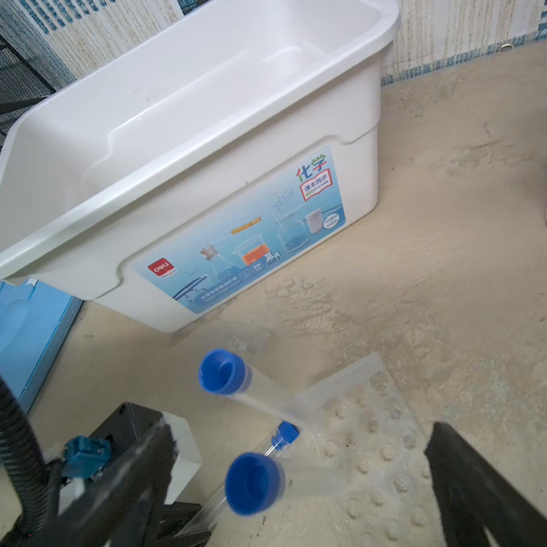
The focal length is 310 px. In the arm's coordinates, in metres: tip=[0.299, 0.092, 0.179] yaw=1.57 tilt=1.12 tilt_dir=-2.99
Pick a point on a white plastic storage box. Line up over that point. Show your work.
White plastic storage box: at (194, 164)
Spot straight below the gripper: (367, 479)
Offset right in the picture ≈ -0.070 m
Offset up in the picture ≈ 0.156 m
Picture right, in the arm's axes = (cos(yaw), sin(yaw)) = (cos(1.57), sin(1.57)) = (0.001, 1.000)
Picture up, in the arm's axes = (-sin(yaw), cos(yaw)) = (-1.000, 0.001)
Move = offset right × picture right + offset up × picture up = -0.070 × (0.001, 1.000) + 0.156 × (-1.000, 0.001) = (-0.156, -0.070) m
New position = tip + move = (0.299, 0.092) + (-0.156, -0.070) = (0.143, 0.022) m
Distance to move = √((-0.156)² + (-0.070)²) = 0.171 m
Lined up before moving (within 0.02 m)? 0.171 ≥ 0.02, so no
